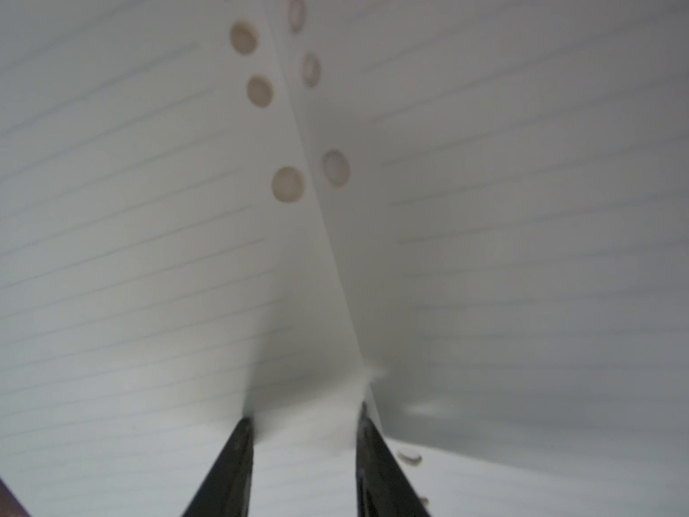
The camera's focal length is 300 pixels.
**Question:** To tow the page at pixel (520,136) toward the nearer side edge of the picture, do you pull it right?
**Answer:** yes

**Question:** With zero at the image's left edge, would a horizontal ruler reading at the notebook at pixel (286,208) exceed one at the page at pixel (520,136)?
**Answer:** no

